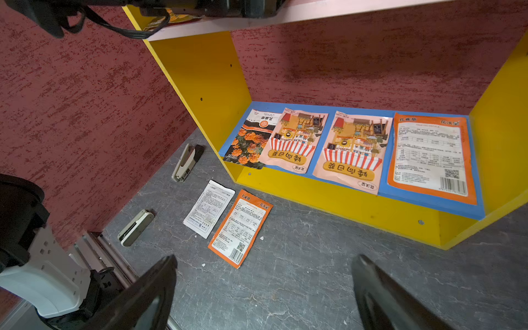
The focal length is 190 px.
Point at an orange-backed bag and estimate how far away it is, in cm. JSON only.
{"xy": [431, 156], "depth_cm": 32.1}
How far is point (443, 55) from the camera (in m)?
0.421
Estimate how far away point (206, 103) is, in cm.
41.6
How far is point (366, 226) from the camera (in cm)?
41.7
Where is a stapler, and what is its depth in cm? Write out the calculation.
Position in the image: (193, 153)
Edges: (179, 181), (196, 144)
Apparent span = √((196 - 179)² + (181 - 144)²) = 41 px
Real span ≈ 14.5 cm
Depth = focal length × real span / apparent span = 190 × 14.5 / 41 = 67.2 cm
